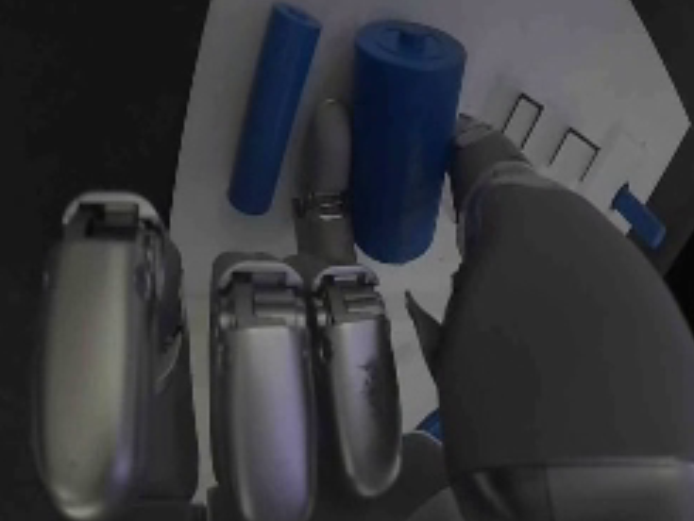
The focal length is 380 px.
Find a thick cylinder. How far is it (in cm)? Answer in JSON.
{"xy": [409, 77], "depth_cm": 10.5}
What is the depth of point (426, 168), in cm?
12.1
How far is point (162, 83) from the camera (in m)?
0.095
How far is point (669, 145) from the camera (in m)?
0.299
